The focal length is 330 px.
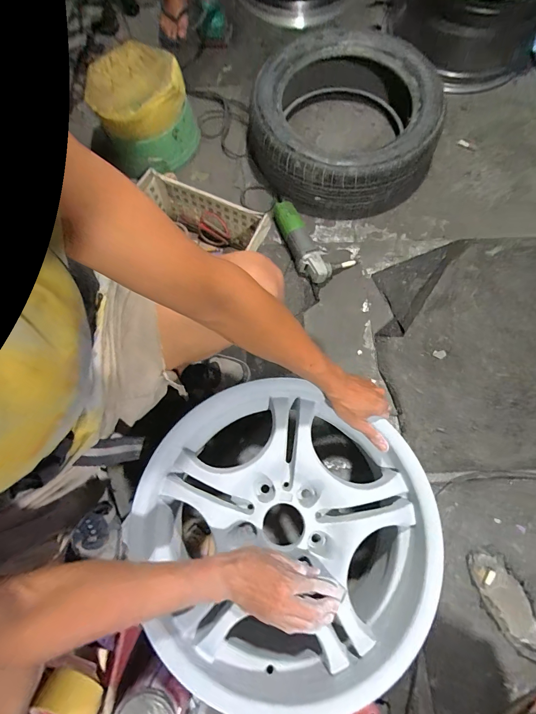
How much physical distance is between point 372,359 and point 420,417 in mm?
167

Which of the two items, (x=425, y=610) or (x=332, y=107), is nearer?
(x=425, y=610)

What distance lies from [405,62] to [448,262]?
55.8 centimetres

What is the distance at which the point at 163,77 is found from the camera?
80.4cm

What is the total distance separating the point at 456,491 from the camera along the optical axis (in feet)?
2.26

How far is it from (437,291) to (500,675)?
784mm

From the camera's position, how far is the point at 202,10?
1.04 m

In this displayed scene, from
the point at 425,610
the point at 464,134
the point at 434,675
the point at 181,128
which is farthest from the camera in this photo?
the point at 464,134

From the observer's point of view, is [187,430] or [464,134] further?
[464,134]

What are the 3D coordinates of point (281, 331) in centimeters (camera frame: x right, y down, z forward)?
(1.6, -3.0, 38.4)

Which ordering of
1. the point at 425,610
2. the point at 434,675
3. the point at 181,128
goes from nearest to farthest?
the point at 425,610
the point at 434,675
the point at 181,128

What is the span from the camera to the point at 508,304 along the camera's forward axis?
829 mm

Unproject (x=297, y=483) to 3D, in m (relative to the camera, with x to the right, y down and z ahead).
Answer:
(0.048, 0.205, 0.529)

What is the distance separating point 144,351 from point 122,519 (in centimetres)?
45.5

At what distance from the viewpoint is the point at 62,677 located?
0.52 metres

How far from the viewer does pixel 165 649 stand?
45.1cm

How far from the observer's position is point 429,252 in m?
0.86

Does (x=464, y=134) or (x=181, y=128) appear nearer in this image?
(x=181, y=128)

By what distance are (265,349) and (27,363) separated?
0.782ft

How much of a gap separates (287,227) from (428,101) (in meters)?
0.51

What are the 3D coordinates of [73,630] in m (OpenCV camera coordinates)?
(-0.197, 0.278, 0.331)

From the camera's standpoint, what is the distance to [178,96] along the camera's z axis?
2.735ft

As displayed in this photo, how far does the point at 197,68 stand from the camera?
1.09 m
